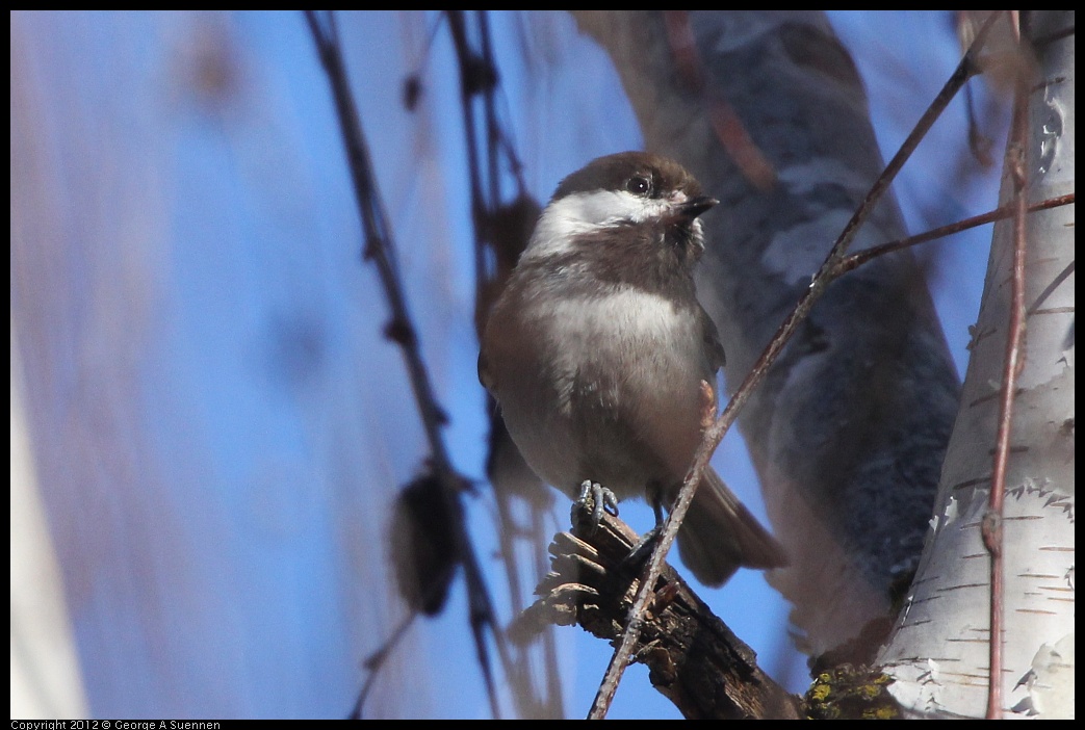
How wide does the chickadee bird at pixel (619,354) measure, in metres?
0.050 metres
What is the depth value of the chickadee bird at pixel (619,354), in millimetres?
298 millimetres
